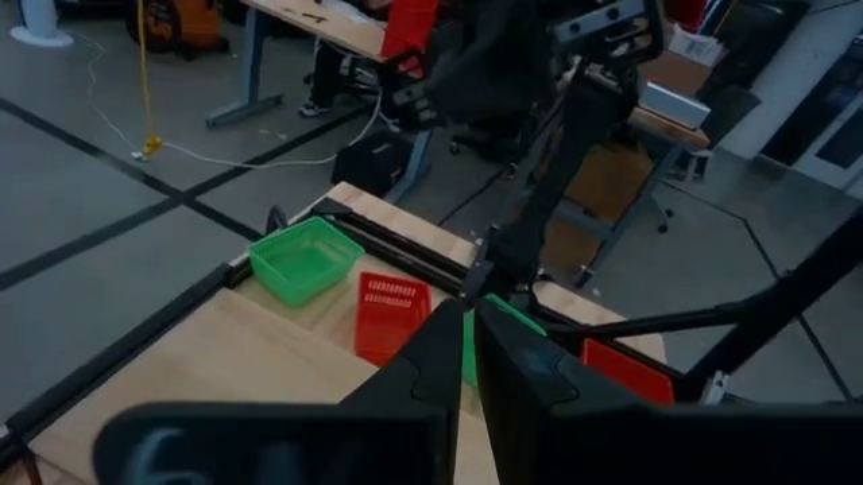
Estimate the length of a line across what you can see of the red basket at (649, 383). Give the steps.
Real size ≈ 16.0 cm
Edge pixels: (583, 350), (673, 396)
Apparent size = √((673 - 583)² + (396 - 350)²) = 101 px
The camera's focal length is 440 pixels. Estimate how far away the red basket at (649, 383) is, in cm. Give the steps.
Distance = focal length · real size / apparent size = 440 · 16.0 / 101 = 69.7 cm
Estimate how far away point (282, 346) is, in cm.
42.2
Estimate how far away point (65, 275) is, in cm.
155.3
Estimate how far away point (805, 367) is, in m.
2.725
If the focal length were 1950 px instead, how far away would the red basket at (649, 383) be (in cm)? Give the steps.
Distance = focal length · real size / apparent size = 1950 · 16.0 / 101 = 308.9 cm
